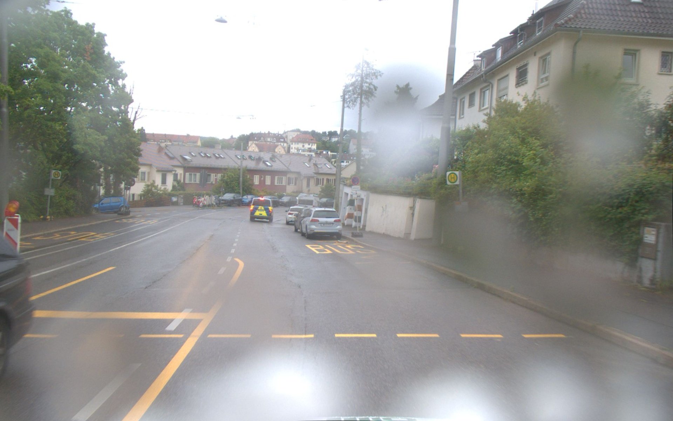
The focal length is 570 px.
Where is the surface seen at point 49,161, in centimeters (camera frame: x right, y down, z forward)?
(-1742, -257, 3367)

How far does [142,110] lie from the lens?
56.8 meters

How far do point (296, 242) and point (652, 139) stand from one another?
1485cm

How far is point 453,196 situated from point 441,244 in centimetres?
198

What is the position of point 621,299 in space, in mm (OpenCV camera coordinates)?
(4471, 1412, 9046)

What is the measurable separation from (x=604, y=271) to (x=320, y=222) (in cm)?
1665

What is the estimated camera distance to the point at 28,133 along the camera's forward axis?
2815 centimetres

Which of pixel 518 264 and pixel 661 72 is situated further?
pixel 661 72

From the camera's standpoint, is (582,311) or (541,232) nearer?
(582,311)

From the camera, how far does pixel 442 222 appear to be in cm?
2090

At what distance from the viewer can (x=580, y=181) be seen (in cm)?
1277

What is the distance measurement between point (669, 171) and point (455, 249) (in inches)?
330

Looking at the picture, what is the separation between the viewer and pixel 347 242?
2487 cm

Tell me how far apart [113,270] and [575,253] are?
35.4 ft

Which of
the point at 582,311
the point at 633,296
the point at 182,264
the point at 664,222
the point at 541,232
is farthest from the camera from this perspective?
the point at 182,264

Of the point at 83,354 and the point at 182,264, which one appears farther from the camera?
the point at 182,264

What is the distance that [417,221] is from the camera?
25.3m

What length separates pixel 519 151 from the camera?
15.7 meters

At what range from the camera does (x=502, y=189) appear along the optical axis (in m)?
15.8

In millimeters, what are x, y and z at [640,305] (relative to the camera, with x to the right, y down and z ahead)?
(4502, 1414, 8546)

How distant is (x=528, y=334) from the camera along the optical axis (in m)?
7.16

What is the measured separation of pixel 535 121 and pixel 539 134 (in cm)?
41

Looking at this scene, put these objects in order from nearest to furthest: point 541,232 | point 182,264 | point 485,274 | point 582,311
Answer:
point 582,311, point 485,274, point 541,232, point 182,264
